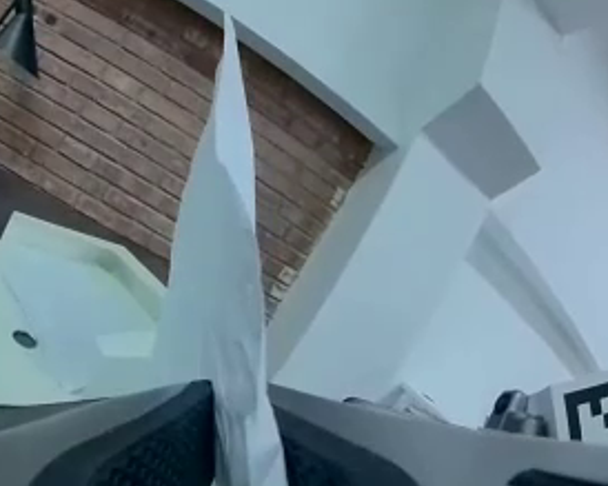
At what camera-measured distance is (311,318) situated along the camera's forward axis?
0.969 meters

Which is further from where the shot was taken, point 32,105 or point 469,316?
point 469,316

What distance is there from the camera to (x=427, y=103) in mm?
1012

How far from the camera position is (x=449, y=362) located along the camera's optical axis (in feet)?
5.245

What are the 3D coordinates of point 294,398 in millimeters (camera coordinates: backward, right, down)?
(-98, -1, 47)

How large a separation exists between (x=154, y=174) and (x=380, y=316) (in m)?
0.799

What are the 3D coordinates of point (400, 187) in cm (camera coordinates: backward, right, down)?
(-99.9, 28.3, -15.8)

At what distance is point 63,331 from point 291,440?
358 millimetres

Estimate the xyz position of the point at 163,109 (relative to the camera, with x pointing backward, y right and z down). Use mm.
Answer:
(-837, -379, -379)

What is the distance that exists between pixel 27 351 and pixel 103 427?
0.278 meters

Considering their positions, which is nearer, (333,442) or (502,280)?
(333,442)

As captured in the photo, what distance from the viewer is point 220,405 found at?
10.2cm

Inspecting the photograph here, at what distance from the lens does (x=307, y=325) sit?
0.968 m

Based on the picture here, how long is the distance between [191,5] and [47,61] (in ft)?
1.429

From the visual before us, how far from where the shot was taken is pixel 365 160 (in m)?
1.159

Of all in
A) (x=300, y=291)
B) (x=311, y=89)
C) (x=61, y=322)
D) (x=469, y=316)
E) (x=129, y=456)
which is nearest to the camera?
(x=129, y=456)

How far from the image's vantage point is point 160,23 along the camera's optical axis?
779mm

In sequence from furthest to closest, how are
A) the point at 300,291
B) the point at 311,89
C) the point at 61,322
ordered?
the point at 300,291
the point at 311,89
the point at 61,322

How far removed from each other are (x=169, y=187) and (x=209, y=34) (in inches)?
18.59

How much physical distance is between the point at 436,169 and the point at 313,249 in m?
0.458

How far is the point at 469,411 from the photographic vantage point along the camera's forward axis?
1.792 metres

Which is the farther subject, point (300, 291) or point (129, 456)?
point (300, 291)

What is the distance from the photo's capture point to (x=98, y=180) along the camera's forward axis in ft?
2.610
